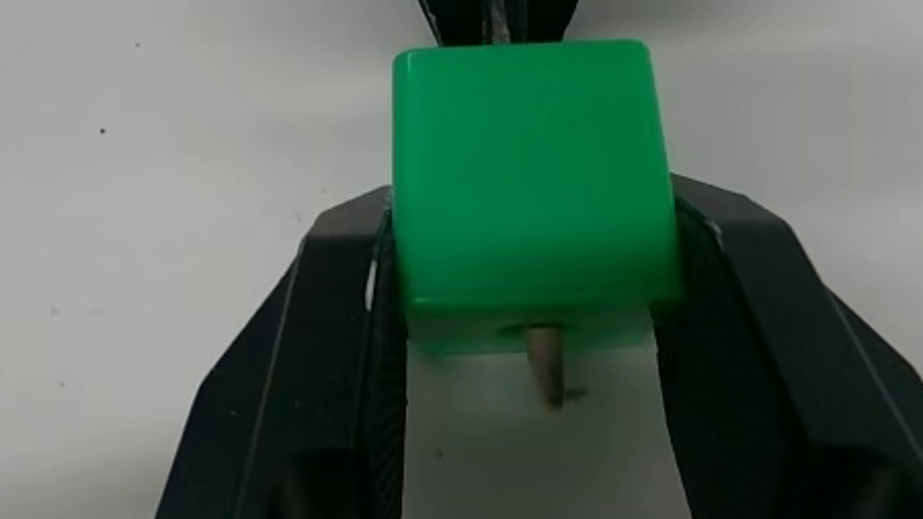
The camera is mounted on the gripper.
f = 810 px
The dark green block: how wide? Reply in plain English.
For the dark green block, the width is 0.027 m.
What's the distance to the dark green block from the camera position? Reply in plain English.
In this image, the depth of the dark green block is roughly 0.080 m.
